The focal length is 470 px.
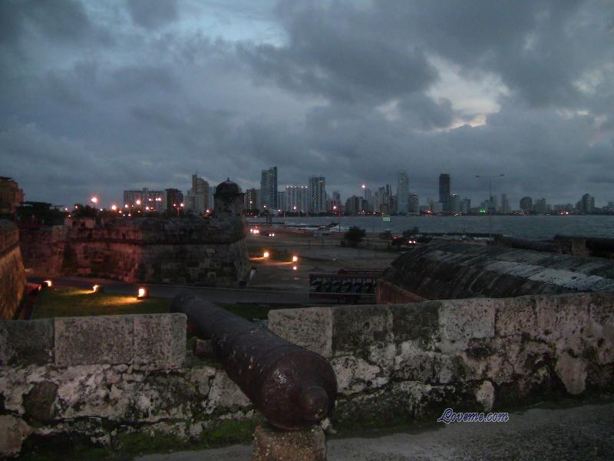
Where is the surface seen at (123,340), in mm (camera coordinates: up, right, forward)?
(-769, -1283, 3281)

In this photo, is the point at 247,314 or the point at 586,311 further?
the point at 247,314

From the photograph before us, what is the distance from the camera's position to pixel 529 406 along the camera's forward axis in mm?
3816

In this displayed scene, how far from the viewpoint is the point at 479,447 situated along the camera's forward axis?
320 cm

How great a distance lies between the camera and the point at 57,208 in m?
77.1

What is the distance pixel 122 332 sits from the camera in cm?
329

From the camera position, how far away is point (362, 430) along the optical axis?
11.4ft

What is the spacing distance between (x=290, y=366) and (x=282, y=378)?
0.22ft

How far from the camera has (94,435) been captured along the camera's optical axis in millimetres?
3154

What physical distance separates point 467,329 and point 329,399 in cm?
203

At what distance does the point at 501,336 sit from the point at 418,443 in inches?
46.1

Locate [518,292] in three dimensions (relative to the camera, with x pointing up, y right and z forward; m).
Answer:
(-0.72, 2.45, 5.45)

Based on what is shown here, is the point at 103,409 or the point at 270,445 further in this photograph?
the point at 103,409

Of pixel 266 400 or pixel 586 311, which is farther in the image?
pixel 586 311

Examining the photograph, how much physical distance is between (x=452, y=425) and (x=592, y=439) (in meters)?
0.93

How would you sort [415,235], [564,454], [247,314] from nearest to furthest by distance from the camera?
[564,454] → [247,314] → [415,235]

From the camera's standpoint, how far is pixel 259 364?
2373 millimetres

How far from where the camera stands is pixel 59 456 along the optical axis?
10.0 ft

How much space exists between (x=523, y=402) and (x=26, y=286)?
18.2m

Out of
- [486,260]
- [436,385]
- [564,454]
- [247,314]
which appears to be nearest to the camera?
[564,454]

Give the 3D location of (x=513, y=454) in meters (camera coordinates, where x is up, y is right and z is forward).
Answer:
(-1.47, 1.35, 3.08)

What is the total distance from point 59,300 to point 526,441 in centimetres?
1551

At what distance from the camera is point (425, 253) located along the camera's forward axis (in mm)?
9031
